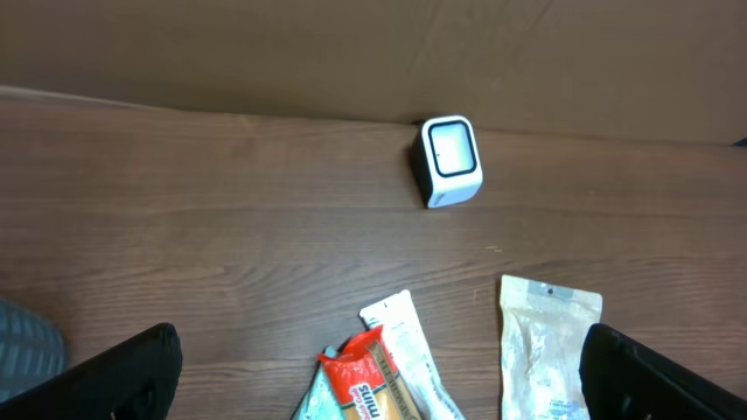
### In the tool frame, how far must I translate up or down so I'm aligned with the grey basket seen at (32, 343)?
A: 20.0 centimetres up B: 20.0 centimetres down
B

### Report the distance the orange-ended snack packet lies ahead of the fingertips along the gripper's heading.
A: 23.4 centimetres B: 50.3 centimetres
A

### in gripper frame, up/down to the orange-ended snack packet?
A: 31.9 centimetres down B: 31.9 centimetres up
A

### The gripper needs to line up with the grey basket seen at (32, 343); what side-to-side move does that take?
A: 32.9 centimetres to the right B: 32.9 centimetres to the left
B

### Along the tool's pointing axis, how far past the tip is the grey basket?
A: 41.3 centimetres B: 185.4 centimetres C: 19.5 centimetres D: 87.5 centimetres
C

